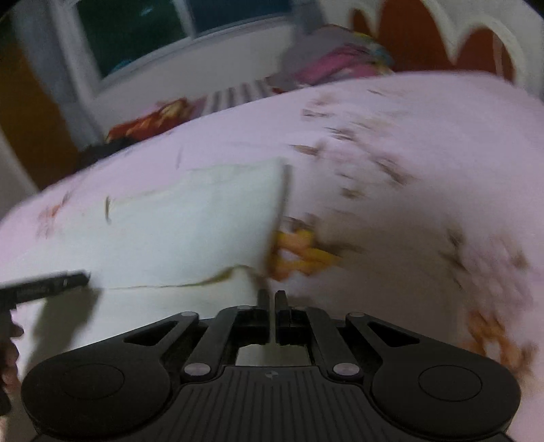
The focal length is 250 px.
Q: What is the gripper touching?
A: The gripper in front appears to be pinching the edge of some white cloth.
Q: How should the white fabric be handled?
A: Pinch an edge and lift gently
Q: Who's farther from the camera here, the surface at x=282, y=273 or the garment near x=177, y=231? Tell me briefly.
A: The more distant is the garment near x=177, y=231.
Q: How far does the surface at x=270, y=277 sit from the garment near x=177, y=231? Tell me briefly.
A: approx 4.7 inches
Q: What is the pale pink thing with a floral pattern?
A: A cloth covering the surface
